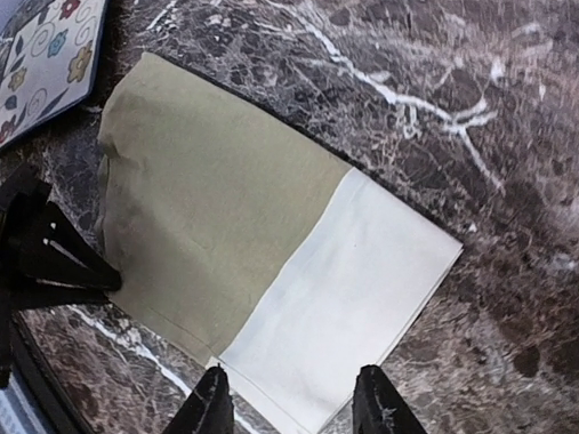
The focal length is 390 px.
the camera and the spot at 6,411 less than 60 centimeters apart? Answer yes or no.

yes

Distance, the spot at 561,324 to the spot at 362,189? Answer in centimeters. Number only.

13.6

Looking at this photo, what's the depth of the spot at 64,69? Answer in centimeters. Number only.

35.2

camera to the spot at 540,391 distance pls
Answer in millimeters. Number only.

162

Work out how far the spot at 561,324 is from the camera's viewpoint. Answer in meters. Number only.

0.166

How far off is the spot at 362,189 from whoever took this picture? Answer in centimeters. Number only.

22.1

